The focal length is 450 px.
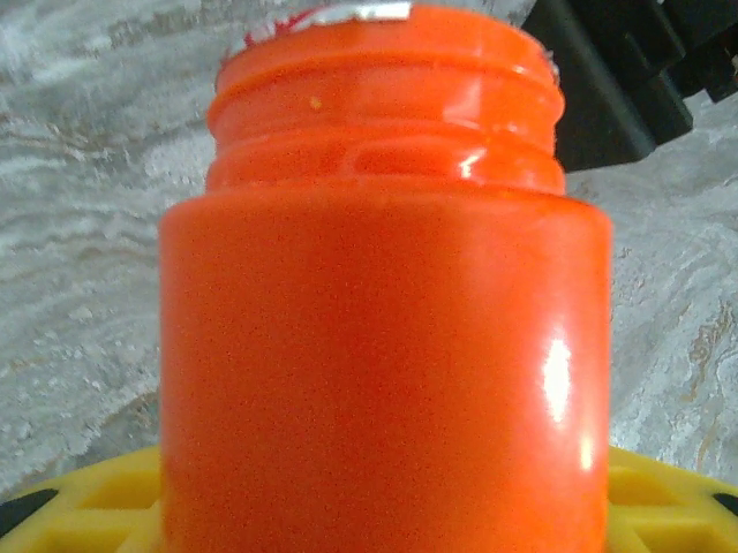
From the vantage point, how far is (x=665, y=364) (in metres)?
0.25

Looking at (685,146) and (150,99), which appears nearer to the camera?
(150,99)

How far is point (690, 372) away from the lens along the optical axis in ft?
0.82

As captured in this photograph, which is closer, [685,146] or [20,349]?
[20,349]

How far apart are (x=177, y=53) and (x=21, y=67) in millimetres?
95

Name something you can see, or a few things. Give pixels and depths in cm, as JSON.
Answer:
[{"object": "pill bottle", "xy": [382, 347], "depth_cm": 4.5}]

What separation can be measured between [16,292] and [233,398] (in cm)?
24.3

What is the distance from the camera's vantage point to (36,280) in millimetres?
230

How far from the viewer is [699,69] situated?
161 millimetres

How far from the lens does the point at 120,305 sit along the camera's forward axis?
0.23 m

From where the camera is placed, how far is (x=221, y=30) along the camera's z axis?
0.32 meters

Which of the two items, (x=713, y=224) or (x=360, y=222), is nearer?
(x=360, y=222)

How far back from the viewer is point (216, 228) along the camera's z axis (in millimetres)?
50

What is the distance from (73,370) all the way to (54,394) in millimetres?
13

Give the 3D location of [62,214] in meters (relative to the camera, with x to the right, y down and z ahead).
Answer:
(-0.172, -0.035, 0.247)

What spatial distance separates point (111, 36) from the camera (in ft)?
1.01

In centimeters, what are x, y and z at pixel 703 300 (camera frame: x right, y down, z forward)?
(20.0, 1.4, 27.2)
